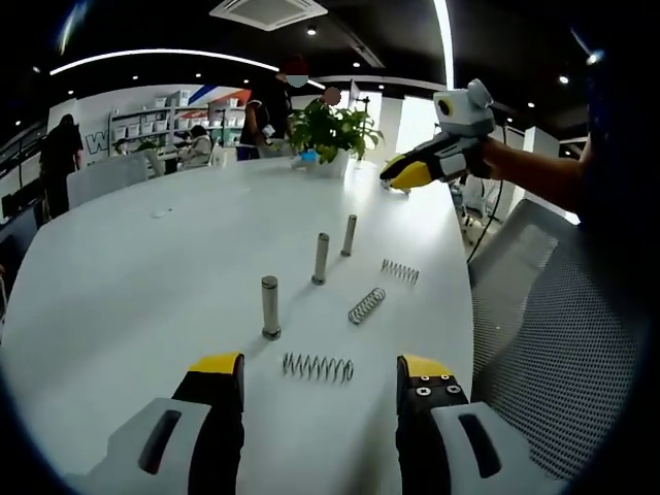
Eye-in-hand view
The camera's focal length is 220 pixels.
The distance between the lens and pixel x=342, y=126 is 72.2 cm.
Pixel x=196, y=114 and pixel x=287, y=281 are 555.2 cm apart.
From the lens, pixel x=145, y=259 is about 23.7 cm away.
Looking through the camera, pixel x=287, y=281 is about 24.6 cm away.
Depth-wise, of pixel x=348, y=309 and pixel x=160, y=236, the nearer is pixel x=348, y=309.
